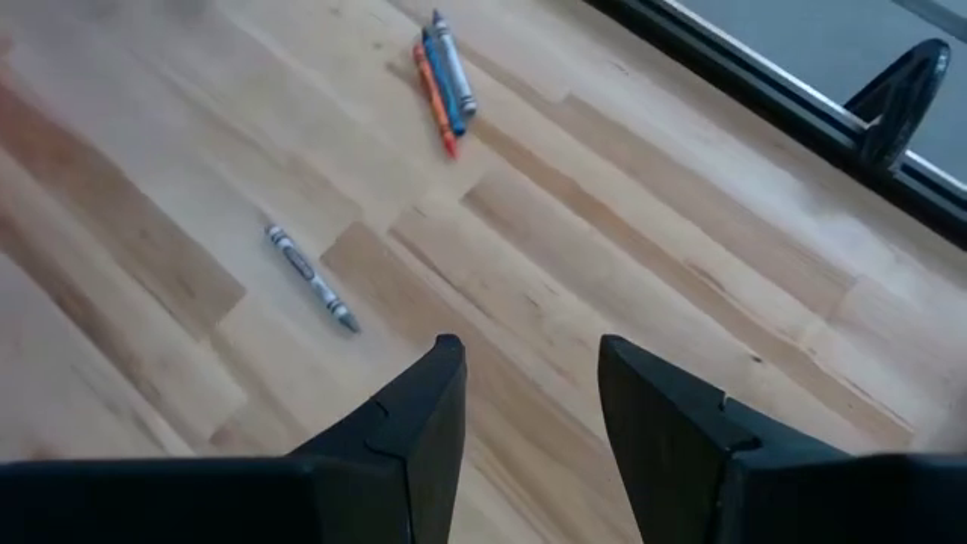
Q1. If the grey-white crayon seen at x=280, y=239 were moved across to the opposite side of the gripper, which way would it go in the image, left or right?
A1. Right

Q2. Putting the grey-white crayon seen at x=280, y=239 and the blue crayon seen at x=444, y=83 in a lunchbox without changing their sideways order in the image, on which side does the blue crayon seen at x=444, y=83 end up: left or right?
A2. Right

